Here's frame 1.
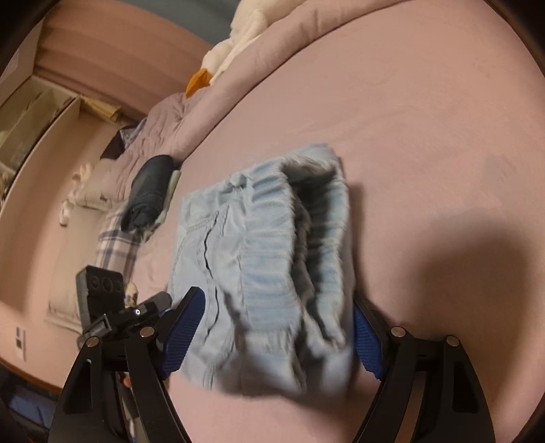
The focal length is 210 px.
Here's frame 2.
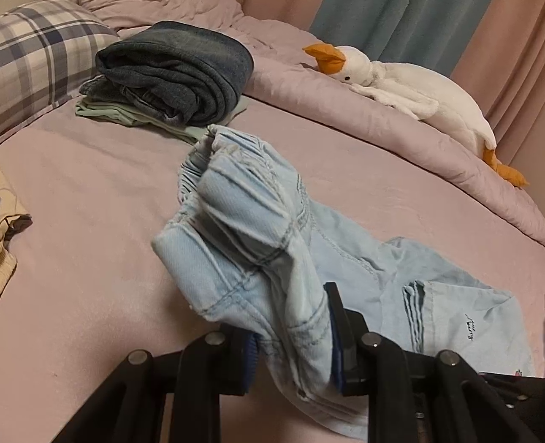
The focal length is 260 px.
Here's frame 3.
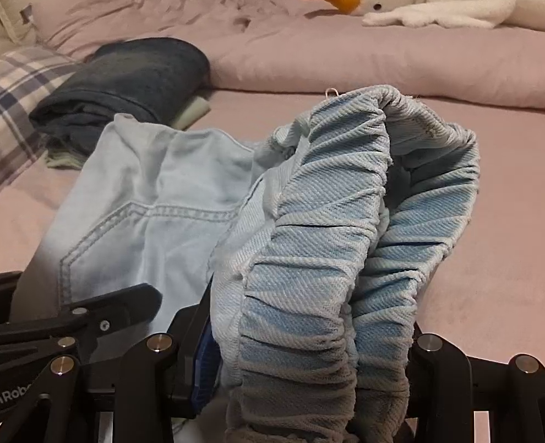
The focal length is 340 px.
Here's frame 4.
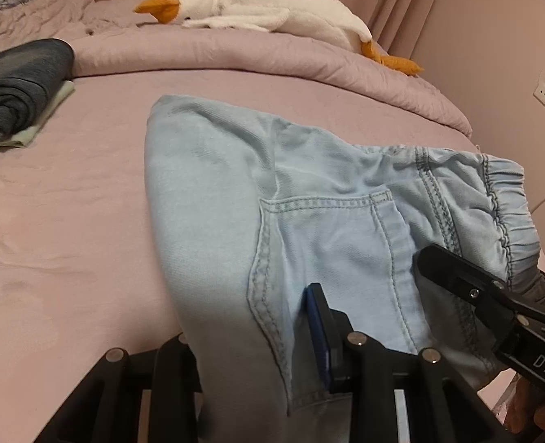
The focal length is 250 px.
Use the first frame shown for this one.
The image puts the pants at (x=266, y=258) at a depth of 9cm.
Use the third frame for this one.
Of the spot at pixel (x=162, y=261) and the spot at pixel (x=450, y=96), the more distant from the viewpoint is the spot at pixel (x=450, y=96).
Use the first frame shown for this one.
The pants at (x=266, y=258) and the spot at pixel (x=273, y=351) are 4cm apart.
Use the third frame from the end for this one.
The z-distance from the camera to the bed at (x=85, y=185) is 21cm.
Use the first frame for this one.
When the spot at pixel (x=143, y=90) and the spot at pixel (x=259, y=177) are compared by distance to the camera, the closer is the spot at pixel (x=259, y=177).
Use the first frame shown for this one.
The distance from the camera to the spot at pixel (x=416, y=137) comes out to 10cm.
